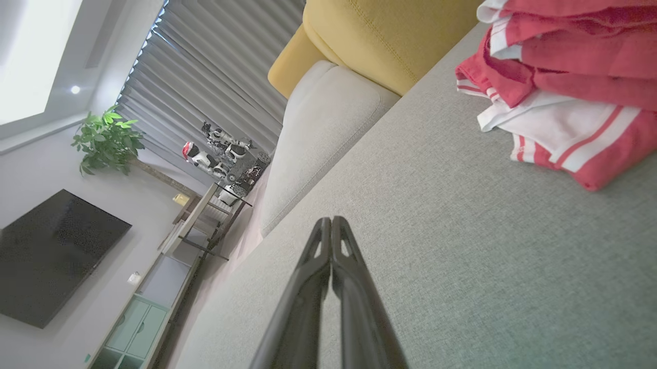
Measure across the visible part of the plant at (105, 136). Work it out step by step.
Actual size ≈ 66.4 cm
Edge pixels: (99, 115), (116, 170)
Size in pixels = √((116 - 99)² + (170 - 115)²) = 58 px
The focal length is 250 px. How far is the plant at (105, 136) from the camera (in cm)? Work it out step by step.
Distance = focal length · actual size / size in pixels = 250 · 66.4 / 58 = 286.2 cm
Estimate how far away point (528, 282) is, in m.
0.142
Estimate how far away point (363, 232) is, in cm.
26.9
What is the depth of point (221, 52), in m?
3.218
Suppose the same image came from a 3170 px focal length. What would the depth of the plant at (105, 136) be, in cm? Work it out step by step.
Distance = focal length · actual size / size in pixels = 3170 · 66.4 / 58 = 3629.1 cm
